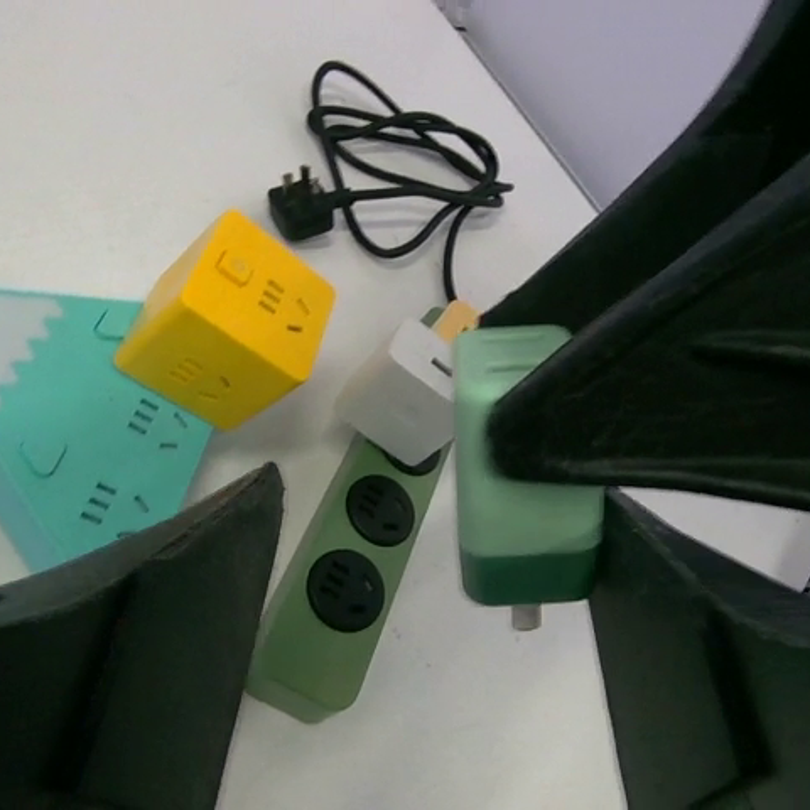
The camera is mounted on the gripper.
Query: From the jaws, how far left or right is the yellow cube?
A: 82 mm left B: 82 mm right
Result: A: 82 mm left
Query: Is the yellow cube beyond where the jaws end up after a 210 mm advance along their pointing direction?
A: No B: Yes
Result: A: No
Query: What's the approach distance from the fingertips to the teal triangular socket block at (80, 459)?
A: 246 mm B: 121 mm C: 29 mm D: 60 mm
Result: D: 60 mm
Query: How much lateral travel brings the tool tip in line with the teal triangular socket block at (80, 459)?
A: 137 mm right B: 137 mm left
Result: B: 137 mm left
